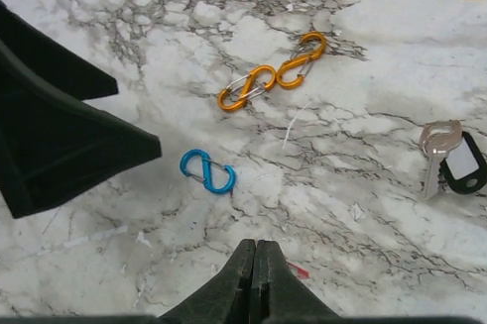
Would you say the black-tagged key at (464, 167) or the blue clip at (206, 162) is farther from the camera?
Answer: The blue clip
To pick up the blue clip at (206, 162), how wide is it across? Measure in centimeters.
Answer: 1.9 centimeters
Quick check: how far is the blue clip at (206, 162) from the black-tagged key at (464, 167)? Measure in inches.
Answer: 6.8 inches
